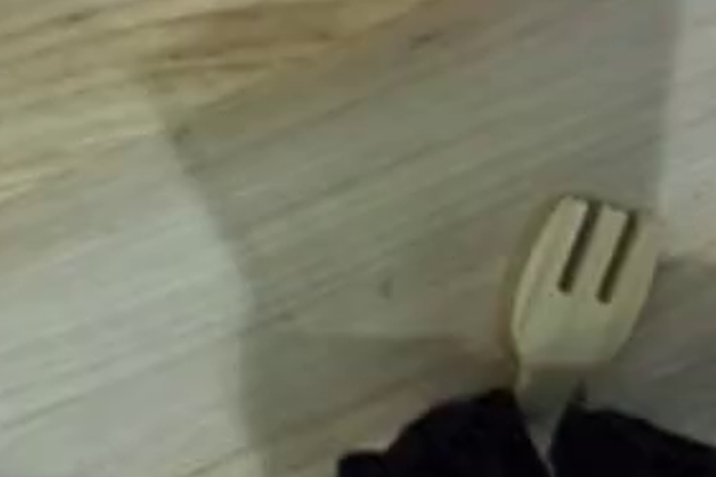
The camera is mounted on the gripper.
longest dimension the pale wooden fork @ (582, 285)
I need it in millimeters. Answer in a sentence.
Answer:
The length of the pale wooden fork @ (582, 285) is about 45 mm.
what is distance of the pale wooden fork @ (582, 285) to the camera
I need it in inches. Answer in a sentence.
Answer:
From the lens, the pale wooden fork @ (582, 285) is about 7 in away.
